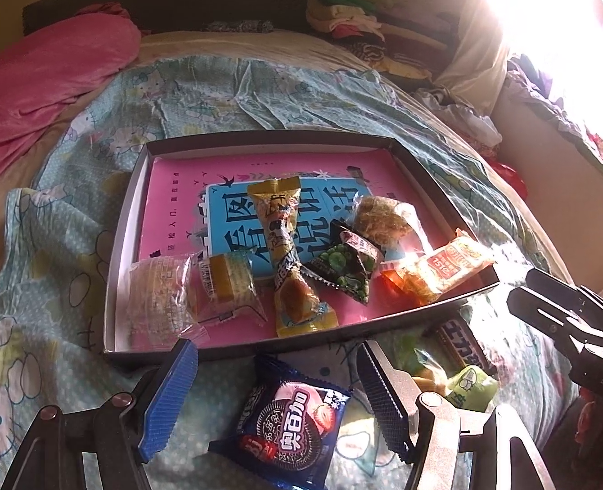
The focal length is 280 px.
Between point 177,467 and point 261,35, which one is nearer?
point 177,467

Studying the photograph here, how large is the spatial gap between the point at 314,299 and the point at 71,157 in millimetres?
378

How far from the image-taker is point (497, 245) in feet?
0.98

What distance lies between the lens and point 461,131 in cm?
116.4

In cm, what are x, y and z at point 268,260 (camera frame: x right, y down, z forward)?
(-2.5, 1.2, 21.2)

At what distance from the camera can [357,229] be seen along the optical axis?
0.749 feet

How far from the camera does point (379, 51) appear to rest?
126.2 cm

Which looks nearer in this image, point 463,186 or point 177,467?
point 177,467

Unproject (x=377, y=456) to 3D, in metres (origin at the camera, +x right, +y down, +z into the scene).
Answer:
(0.053, 0.135, 0.137)

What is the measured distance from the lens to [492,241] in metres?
0.30

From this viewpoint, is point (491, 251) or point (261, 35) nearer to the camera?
point (491, 251)

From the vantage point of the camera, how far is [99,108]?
13.96 inches

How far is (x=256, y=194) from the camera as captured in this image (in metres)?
0.20

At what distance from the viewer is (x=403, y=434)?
0.06m

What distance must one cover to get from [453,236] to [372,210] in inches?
3.99

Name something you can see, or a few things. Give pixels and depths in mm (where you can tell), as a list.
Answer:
- blue cookie pack (285, 430): 123 mm
- pink blanket (15, 98)
- dark shallow tray (123, 250): 176 mm
- long yellow pack (285, 250): 177 mm
- orange pack (443, 268): 196 mm
- green-pea pack (344, 268): 188 mm

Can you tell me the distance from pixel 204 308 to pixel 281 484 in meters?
0.11

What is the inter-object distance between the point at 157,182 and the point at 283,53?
2.676 ft
